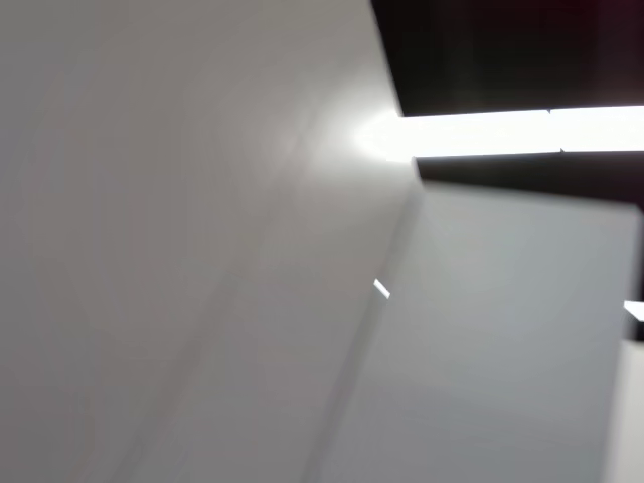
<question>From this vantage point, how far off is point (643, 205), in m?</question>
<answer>2.999 m</answer>
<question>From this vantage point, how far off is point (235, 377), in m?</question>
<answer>0.700 m</answer>
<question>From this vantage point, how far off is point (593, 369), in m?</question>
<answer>0.873 m</answer>
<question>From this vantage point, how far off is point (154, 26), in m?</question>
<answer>0.520 m</answer>
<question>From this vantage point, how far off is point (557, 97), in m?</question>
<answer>2.678 m</answer>
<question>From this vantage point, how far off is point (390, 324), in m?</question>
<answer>0.971 m</answer>
